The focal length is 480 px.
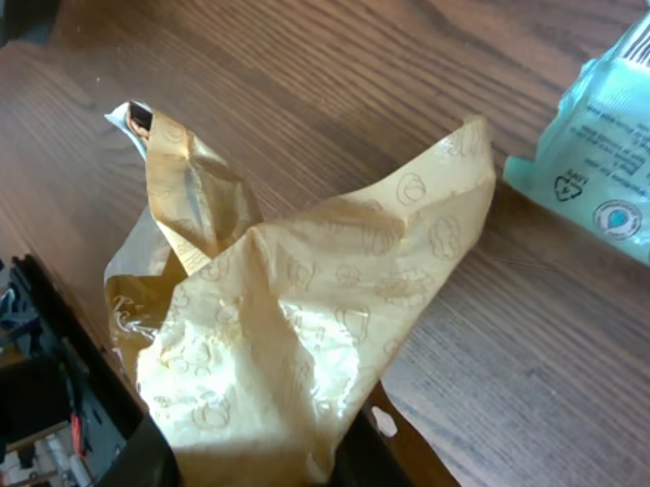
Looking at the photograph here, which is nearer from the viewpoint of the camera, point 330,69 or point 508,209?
point 508,209

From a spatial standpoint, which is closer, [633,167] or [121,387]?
[633,167]

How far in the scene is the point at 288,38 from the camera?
0.836 ft

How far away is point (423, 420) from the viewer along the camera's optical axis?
0.786 feet

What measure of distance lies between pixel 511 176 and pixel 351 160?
0.08m

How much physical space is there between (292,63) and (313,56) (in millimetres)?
14

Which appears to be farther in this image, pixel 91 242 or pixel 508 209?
pixel 91 242

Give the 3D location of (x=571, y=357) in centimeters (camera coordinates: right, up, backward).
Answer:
(9.7, -4.5, -19.9)

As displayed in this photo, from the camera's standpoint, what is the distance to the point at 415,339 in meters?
0.24

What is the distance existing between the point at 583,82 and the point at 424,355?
13.2cm

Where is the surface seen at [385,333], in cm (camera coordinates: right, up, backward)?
(1.0, -1.5, -8.0)

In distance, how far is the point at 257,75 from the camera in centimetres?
27.1

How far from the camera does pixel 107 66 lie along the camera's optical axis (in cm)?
35.5

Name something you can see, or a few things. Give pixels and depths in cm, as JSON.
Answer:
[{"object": "bag", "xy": [292, 321], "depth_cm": 7.9}]

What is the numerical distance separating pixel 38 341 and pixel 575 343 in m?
0.44

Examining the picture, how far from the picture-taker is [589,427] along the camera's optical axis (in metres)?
0.20

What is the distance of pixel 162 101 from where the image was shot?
32.2cm

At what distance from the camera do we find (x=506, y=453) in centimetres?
21.8
